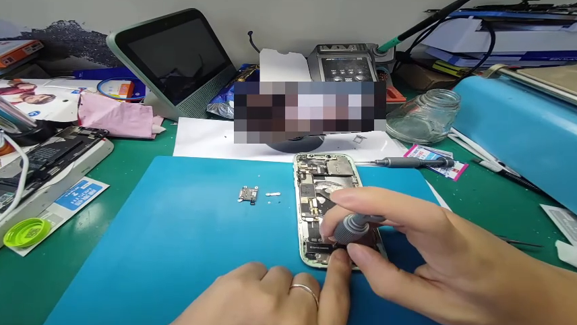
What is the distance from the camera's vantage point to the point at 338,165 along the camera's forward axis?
269mm

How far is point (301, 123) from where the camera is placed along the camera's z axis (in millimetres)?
271

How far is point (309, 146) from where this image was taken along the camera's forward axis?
0.968ft

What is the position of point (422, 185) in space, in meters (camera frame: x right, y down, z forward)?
(0.146, 0.030, 0.269)

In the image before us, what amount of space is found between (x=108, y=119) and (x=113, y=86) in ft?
0.367

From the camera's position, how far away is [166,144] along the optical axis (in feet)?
0.904

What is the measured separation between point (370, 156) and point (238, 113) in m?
0.182

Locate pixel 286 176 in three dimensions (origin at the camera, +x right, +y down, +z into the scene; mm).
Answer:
(-4, 20, 254)

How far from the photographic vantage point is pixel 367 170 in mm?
275

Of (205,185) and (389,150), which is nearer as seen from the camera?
(205,185)

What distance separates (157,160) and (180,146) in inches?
1.38

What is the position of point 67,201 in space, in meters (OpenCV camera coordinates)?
(-0.241, 0.058, 0.217)

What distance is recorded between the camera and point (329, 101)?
271mm

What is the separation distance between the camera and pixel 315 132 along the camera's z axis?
0.915 ft

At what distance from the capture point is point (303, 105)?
0.869 feet

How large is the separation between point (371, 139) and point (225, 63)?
0.950ft

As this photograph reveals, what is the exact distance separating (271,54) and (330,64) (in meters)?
0.108

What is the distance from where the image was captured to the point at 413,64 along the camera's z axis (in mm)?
406

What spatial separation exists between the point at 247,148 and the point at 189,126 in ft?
0.307
